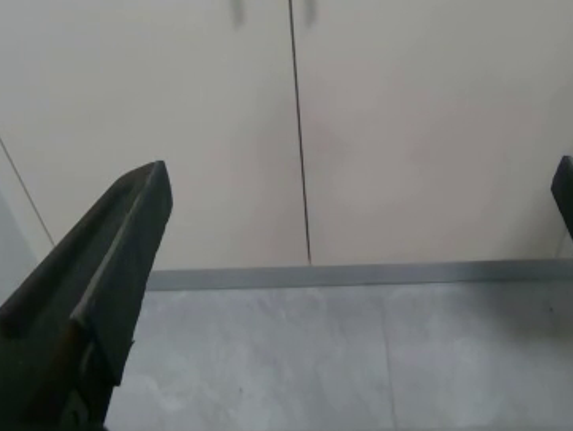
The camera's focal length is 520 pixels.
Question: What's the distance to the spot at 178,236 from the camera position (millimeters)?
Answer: Approximately 850 millimeters.

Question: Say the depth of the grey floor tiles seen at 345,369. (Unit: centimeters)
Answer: Close to 87.7 centimeters.

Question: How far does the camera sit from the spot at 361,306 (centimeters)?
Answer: Its depth is about 96.6 centimeters.

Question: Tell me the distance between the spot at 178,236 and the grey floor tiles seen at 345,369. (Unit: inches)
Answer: They're about 14.1 inches apart.

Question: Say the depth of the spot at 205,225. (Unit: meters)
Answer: 0.836 meters.

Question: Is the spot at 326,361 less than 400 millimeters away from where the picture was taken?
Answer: no

